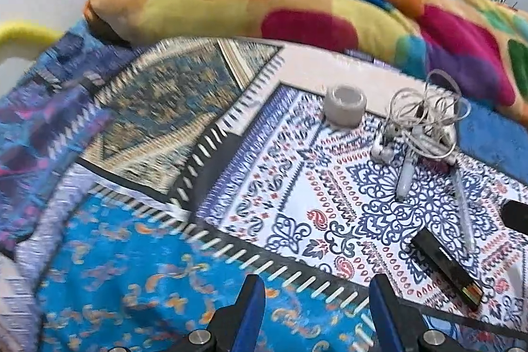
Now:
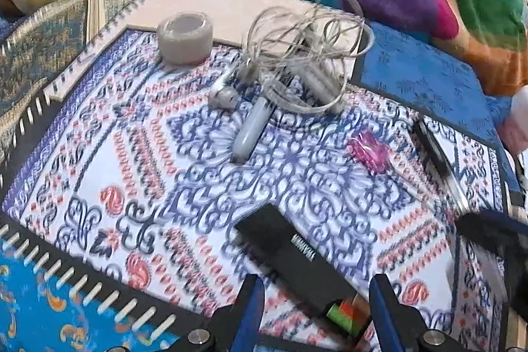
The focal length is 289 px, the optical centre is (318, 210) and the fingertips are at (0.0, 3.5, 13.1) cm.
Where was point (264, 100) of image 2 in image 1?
[411, 161]
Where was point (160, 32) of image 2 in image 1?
[329, 97]
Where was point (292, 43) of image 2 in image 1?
[415, 113]
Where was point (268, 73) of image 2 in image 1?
[409, 140]
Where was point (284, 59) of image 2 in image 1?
[416, 130]
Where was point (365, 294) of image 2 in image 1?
[477, 283]
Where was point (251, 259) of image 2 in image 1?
[415, 261]
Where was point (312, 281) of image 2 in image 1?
[454, 274]
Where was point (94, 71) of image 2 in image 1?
[266, 117]
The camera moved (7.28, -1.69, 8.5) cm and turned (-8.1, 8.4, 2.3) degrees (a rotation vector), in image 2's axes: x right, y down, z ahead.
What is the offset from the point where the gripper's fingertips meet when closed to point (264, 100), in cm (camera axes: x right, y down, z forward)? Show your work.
In image 1: (411, 161)
Lens distortion: too large to triangulate
Depth by eye ≈ 15.3 cm
Right of the camera ≈ -3.1 cm
Down from the camera ≈ -6.2 cm
Offset = (right, down, depth) - fingertips = (-3.1, -6.2, 15.3) - (0.0, 3.5, 13.1) = (-3.1, -9.7, 2.2) cm
Between the fingers? no
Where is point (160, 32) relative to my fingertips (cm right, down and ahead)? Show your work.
In image 1: (329, 97)
Lens distortion: too large to triangulate
Depth by eye ≈ 13.8 cm
Right of the camera ≈ -10.1 cm
Down from the camera ≈ -11.4 cm
Offset = (right, down, depth) - fingertips = (-10.1, -11.4, 13.8) - (0.0, 3.5, 13.1) = (-10.1, -14.9, 0.7) cm
Between the fingers? no
